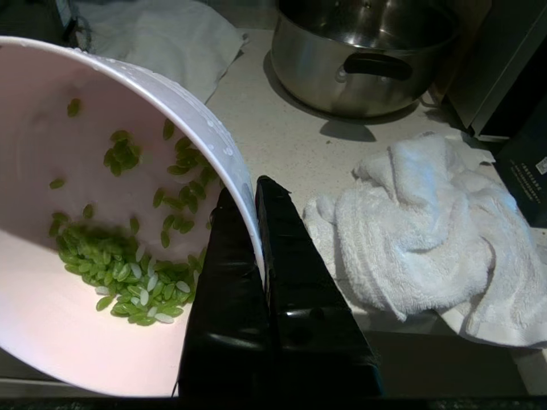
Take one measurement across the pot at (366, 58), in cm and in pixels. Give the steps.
True size ≈ 20.6 cm
Opposite edges: (271, 58), (439, 58)
Apparent size = 439 - 271 = 168 px
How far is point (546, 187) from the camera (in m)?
0.37
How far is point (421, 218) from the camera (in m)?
0.32
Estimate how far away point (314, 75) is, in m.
0.45
